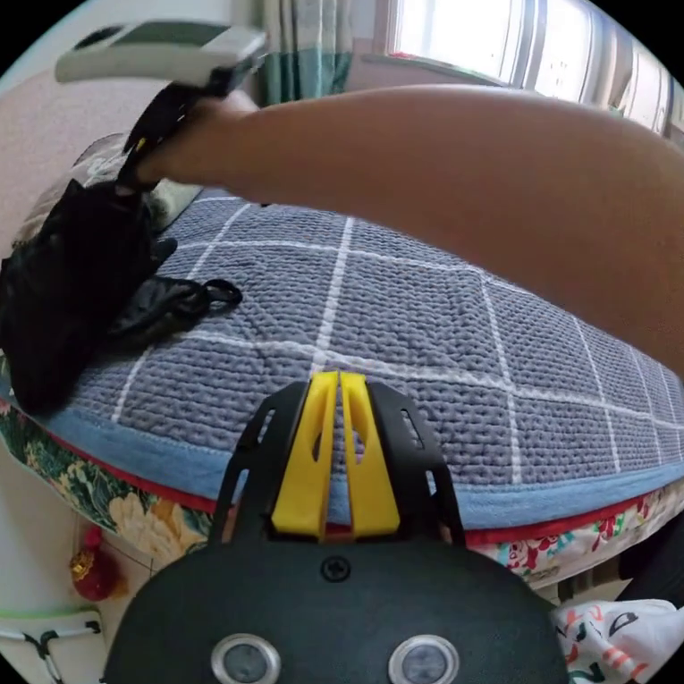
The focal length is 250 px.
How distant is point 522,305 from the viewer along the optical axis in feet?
0.903

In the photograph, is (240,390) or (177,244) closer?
(240,390)

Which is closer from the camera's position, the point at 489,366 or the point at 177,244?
the point at 489,366

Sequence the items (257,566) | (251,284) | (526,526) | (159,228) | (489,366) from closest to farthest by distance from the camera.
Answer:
1. (257,566)
2. (526,526)
3. (489,366)
4. (251,284)
5. (159,228)

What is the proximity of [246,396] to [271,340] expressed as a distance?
58 millimetres

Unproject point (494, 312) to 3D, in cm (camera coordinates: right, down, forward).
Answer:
(17.6, -3.8, 26.0)

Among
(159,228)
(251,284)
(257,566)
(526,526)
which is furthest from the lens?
(159,228)

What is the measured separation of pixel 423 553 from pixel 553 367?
11.15 inches

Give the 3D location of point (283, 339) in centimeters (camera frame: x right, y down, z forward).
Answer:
(-5.3, -0.3, 22.4)

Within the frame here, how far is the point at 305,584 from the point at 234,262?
33.2 cm

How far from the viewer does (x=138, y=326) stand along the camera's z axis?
0.226 m

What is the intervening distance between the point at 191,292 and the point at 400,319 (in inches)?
8.92

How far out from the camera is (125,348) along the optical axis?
21.3cm

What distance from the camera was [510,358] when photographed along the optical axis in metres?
0.221

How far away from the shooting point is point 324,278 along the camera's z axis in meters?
0.278

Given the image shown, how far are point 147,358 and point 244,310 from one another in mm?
112

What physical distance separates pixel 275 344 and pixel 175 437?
117 millimetres

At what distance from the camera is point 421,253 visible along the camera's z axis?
0.315 metres

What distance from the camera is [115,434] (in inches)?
6.24

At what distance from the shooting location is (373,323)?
23.9 cm

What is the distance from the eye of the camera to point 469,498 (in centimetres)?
14.1

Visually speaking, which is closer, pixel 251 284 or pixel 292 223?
pixel 251 284

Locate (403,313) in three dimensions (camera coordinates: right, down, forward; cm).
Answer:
(6.2, -2.9, 24.8)
